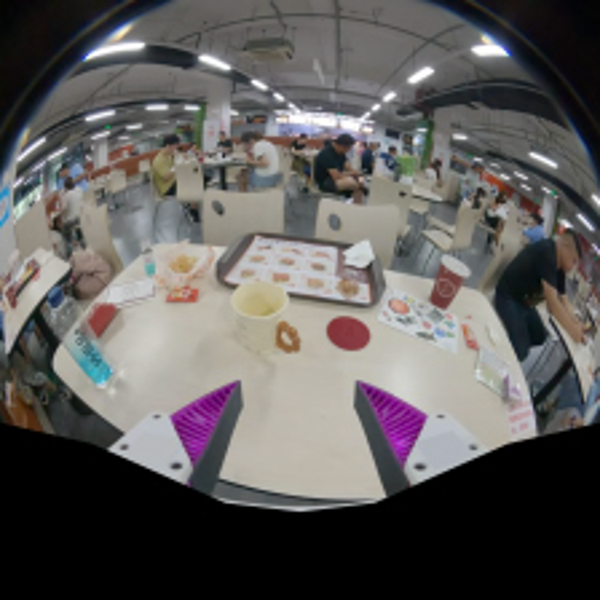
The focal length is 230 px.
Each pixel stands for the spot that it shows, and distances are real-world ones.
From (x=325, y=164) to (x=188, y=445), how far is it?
2747 mm

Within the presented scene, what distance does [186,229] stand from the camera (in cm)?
269.1

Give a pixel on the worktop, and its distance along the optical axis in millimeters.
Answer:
(295, 403), 338 millimeters

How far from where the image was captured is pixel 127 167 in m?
4.08

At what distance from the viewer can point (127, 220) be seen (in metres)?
3.03

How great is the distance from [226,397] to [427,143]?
700.8 cm

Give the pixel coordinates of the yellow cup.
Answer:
(261, 314)

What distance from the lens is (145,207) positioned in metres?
3.54

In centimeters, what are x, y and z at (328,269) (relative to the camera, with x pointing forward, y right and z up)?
(62.5, 7.2, 7.9)

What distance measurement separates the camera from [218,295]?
51.7cm

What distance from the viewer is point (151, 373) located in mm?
338

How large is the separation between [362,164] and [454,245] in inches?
124.58

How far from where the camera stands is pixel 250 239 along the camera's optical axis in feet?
2.39

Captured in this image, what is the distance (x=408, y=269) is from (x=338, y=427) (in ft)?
8.24

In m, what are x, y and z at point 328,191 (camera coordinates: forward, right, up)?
(2.478, 0.305, 1.228)

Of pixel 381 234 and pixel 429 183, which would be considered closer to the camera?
pixel 381 234

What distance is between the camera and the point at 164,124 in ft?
15.68

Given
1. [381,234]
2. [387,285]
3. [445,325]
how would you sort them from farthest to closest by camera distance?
[381,234] > [387,285] > [445,325]

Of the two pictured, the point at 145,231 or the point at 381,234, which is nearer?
the point at 381,234
